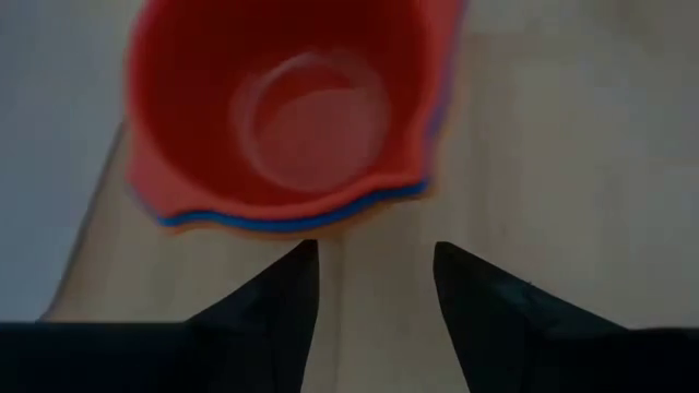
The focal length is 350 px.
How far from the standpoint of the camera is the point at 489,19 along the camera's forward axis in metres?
0.142

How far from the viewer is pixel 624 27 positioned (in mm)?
138

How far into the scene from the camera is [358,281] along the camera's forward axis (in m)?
0.127

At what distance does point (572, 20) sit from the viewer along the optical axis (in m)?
0.140

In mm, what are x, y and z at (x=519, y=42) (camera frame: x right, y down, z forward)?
(66, -63, 140)

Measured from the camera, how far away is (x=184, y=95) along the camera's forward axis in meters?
0.094

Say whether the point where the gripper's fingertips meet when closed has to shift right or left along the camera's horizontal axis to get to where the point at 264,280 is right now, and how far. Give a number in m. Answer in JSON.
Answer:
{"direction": "left", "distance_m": 0.029}

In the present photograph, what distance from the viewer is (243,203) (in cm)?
7.8

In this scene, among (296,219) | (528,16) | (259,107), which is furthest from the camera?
(528,16)

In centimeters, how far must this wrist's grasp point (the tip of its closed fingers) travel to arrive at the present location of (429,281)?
2.6

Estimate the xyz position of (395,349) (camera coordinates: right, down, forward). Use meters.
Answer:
(0.015, 0.052, 0.122)

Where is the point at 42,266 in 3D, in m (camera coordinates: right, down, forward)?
(-0.117, 0.025, 0.132)

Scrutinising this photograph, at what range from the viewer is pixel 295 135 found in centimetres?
11.9

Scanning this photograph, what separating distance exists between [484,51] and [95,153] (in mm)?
161

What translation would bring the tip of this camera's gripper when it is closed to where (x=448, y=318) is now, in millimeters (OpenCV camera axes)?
(16, 13, -13)

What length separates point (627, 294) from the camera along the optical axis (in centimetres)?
12.1

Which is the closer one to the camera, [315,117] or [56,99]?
[315,117]

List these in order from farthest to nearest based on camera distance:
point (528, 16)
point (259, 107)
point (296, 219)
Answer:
point (528, 16), point (259, 107), point (296, 219)

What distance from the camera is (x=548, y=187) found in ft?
0.424

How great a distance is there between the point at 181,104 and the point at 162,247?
0.063 metres

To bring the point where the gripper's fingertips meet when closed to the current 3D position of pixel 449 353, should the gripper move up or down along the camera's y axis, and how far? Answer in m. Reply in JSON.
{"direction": "down", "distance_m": 0.034}

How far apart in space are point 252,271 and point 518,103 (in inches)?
4.68

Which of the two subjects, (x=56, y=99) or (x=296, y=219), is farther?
(x=56, y=99)

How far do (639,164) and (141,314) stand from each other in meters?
0.190

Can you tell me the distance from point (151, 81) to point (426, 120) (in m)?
0.066

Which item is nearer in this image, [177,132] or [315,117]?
[177,132]
